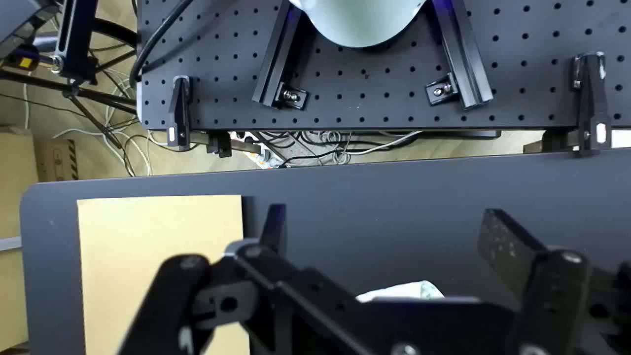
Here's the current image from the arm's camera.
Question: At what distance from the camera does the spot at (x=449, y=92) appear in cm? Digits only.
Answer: 44

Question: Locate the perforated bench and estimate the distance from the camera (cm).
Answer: (x=364, y=94), 49 centimetres

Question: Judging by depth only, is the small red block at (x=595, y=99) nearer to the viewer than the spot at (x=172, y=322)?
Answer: Small red block not found.

